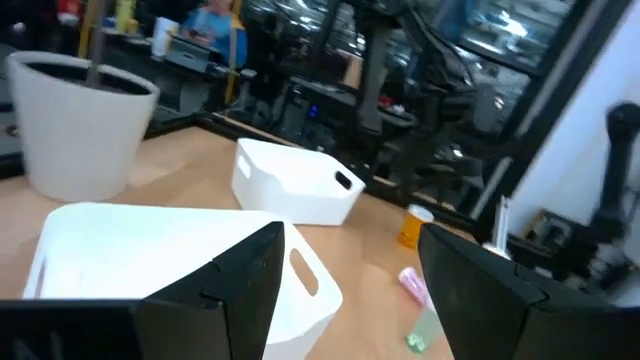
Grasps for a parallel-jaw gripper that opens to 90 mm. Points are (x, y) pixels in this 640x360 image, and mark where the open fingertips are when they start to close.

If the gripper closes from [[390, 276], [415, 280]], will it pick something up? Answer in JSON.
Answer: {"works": true}

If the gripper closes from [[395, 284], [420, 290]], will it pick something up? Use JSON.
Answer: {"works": true}

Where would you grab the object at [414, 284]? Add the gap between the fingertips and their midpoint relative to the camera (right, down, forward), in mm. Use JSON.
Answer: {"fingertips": [[389, 283], [424, 285]], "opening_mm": 66, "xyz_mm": [119, 143, 456]}

